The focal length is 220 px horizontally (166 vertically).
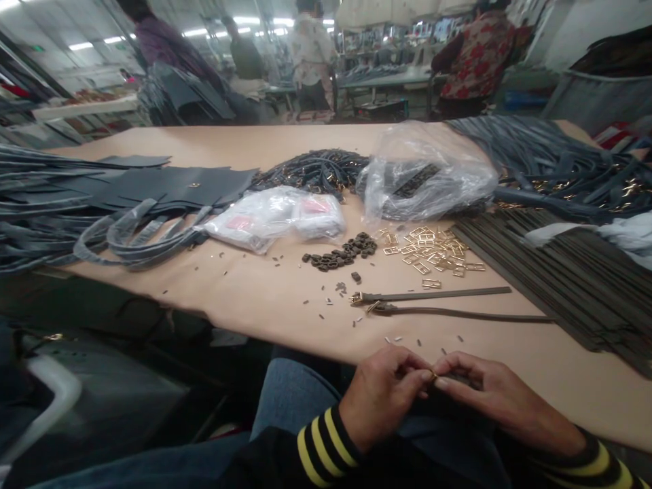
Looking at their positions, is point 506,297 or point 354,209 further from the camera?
point 354,209

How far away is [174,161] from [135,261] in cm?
133.2

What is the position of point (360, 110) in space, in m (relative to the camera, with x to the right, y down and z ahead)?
(0.330, -1.697, 2.072)

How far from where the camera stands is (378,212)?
17.62 inches

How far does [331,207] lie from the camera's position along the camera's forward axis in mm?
509

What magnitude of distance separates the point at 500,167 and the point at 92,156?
2273 millimetres

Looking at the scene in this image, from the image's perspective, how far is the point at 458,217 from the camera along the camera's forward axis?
0.455 m

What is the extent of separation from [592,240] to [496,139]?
58.0cm

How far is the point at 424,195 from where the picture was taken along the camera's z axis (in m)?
0.445

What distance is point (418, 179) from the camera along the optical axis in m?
0.510

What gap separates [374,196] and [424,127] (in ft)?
0.570

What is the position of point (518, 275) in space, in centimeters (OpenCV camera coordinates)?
(31.3, 6.7, 33.3)

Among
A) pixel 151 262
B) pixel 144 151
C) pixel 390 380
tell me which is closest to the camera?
pixel 390 380

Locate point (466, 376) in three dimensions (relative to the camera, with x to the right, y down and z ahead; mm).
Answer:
(155, 193, 226)

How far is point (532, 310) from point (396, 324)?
0.653 ft

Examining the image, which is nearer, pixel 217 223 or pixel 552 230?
pixel 552 230

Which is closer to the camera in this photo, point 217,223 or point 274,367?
point 274,367

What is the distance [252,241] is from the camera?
0.465m

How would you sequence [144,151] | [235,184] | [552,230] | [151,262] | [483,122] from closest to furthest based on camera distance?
[552,230] < [151,262] < [235,184] < [483,122] < [144,151]

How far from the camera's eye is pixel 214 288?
1.378ft

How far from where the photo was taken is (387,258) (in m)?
0.409

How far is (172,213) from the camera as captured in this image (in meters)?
0.617

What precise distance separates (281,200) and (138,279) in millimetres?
369
